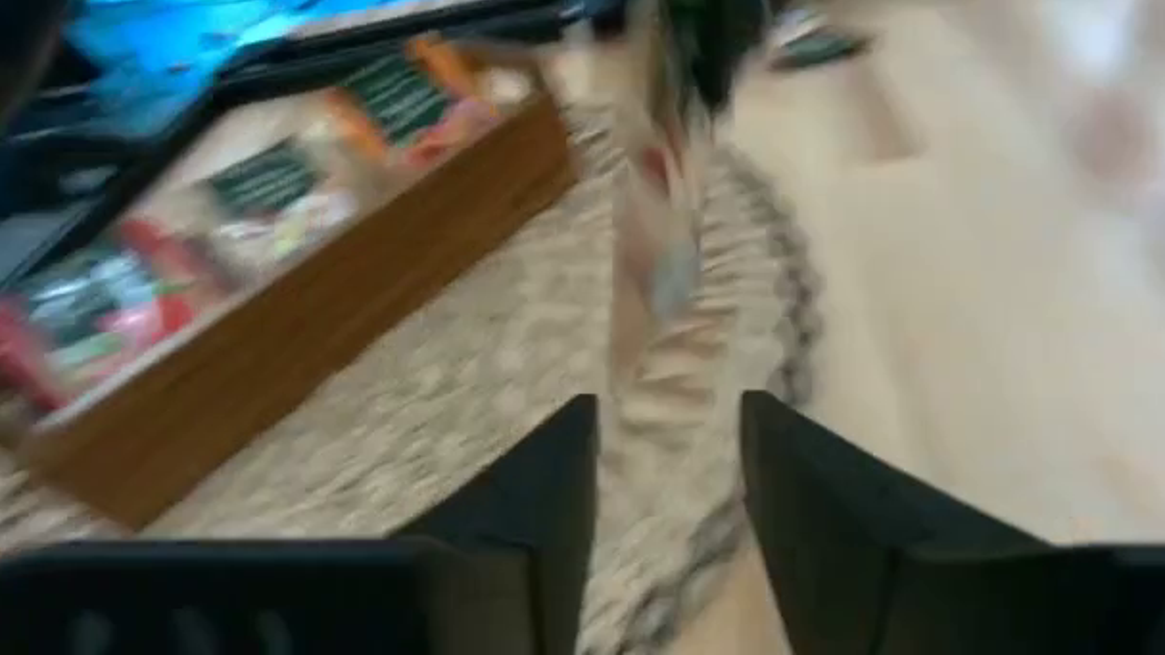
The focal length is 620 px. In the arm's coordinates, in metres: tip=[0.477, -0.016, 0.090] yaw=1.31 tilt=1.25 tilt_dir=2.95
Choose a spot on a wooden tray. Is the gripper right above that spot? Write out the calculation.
Wooden tray: at (148, 433)
Spot straight below the gripper: (720, 632)
Offset right in the image ≈ -0.181 m
Offset up in the image ≈ 0.063 m
Image right, in the arm's axes = (cos(yaw), sin(yaw)) = (cos(1.31), sin(1.31)) = (0.258, 0.966)
Image up, in the arm's axes = (-sin(yaw), cos(yaw)) = (-0.966, 0.258)
Move = offset right × image right + offset up × image up = -0.181 × (0.258, 0.966) + 0.063 × (-0.966, 0.258) = (-0.108, -0.159) m
Target = tip + move = (0.477, -0.016) + (-0.108, -0.159) = (0.369, -0.175) m
Distance to move = √((-0.108)² + (-0.159)²) = 0.192 m
Lined up (within 0.02 m)? 0.192 ≥ 0.02, so no
